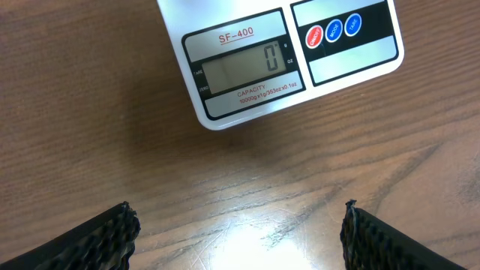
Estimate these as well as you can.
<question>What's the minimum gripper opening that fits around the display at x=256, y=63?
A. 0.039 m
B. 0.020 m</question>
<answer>B. 0.020 m</answer>
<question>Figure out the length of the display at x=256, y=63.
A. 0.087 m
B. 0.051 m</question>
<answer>B. 0.051 m</answer>
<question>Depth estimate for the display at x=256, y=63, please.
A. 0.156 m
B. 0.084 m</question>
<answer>A. 0.156 m</answer>
